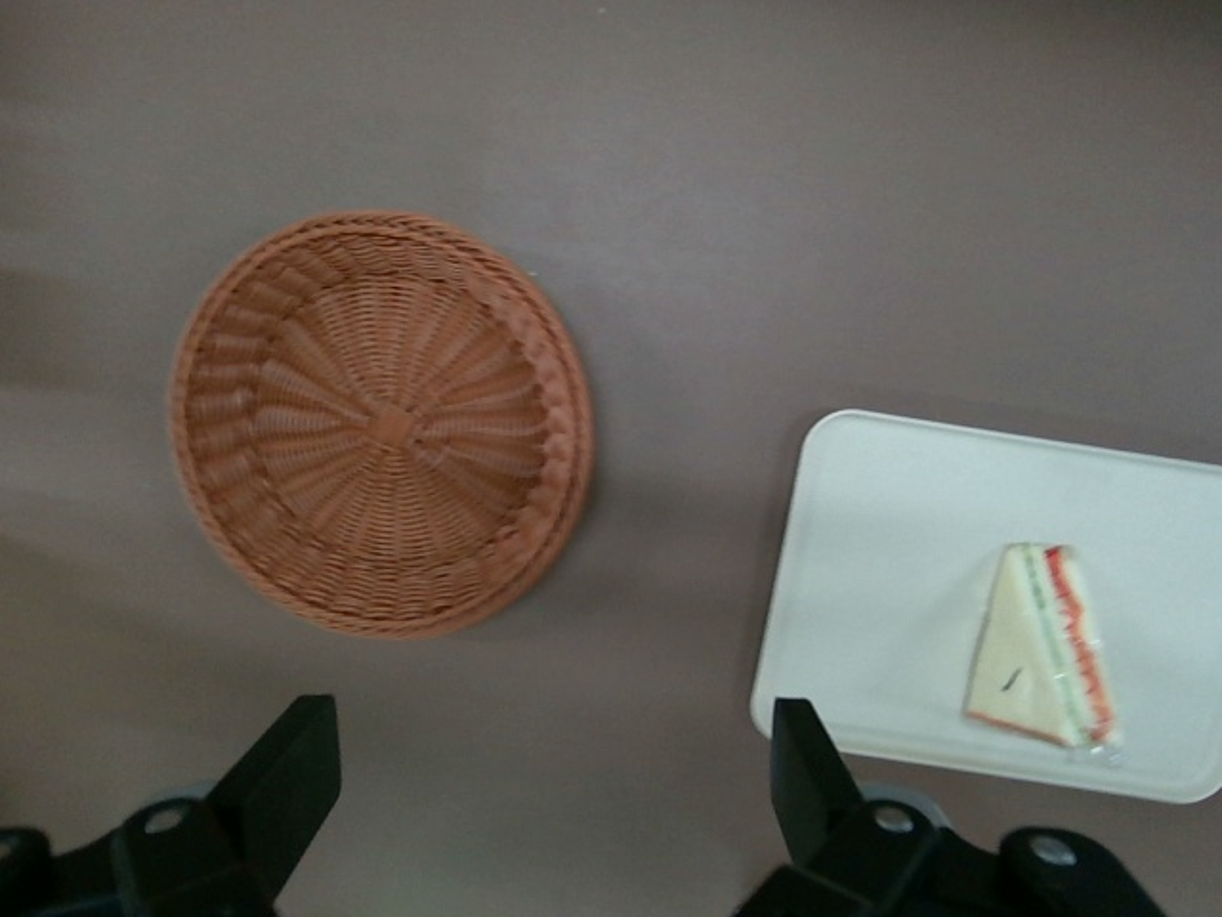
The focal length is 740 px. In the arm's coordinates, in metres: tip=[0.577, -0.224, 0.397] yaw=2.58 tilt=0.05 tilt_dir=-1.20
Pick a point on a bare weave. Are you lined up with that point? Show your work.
Bare weave: at (380, 426)
Spot straight below the gripper: (616, 465)
Error right in the image ≈ -0.171 m
Error up in the image ≈ 0.031 m
Image right, in the arm's axes = (cos(yaw), sin(yaw)) = (cos(2.58), sin(2.58)) = (-0.846, 0.533)
Image up, in the arm's axes = (-sin(yaw), cos(yaw)) = (-0.533, -0.846)
Move = error right × image right + error up × image up = -0.171 × (-0.846, 0.533) + 0.031 × (-0.533, -0.846) = (0.128, -0.117) m
Goal = tip + move = (0.577, -0.224) + (0.128, -0.117) = (0.705, -0.341) m
Distance to move = √(0.128² + (-0.117)²) = 0.173 m
Lined up (within 0.02 m)? 0.173 ≥ 0.02, so no
